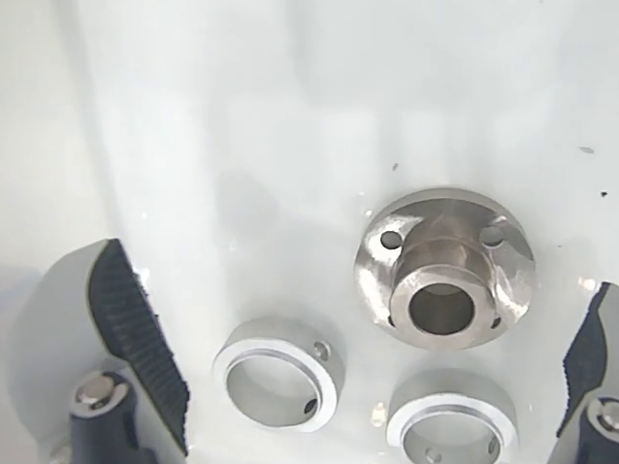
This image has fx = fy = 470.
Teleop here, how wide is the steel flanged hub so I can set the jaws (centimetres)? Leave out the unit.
5.3
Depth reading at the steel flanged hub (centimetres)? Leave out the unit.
13.3
